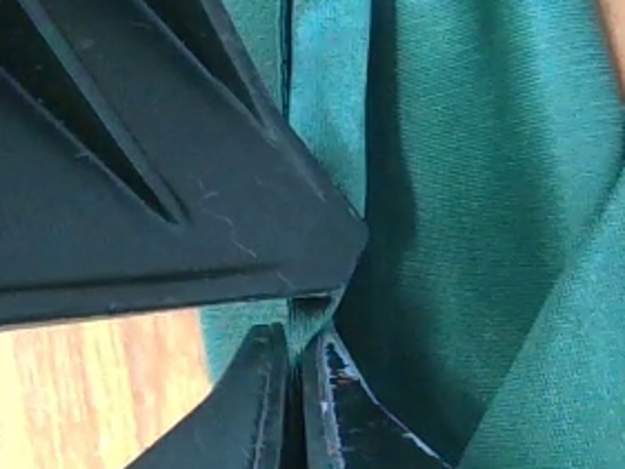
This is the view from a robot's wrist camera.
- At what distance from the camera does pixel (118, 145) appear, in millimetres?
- roughly 103 millimetres
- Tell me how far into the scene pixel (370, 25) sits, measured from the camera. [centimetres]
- roughly 15.4 centimetres
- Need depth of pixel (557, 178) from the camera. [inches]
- roughly 5.5 inches
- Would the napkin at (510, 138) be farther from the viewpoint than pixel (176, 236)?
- yes
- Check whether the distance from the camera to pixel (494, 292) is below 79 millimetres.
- no
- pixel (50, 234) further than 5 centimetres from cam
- yes
